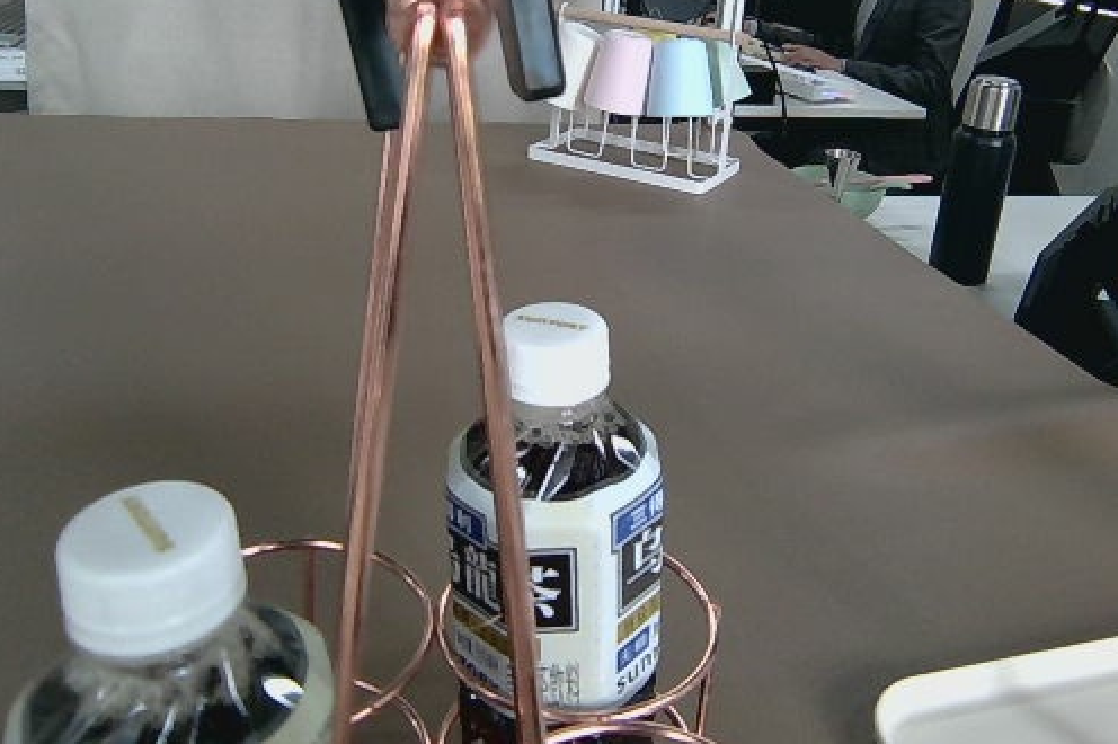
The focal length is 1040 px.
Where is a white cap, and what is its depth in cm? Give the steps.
Location: (149, 558)
Endpoints: (135, 487), (165, 651)
Span in pixels = sqrt((165 - 135)^2 + (651 - 487)^2) = 167 px
Real span: about 3.1 cm
Depth = focal length * real span / span in pixels = 1040 * 3.1 / 167 = 19.3 cm
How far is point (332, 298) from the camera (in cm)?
81.6
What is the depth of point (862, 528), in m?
0.578
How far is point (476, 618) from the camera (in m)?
0.299
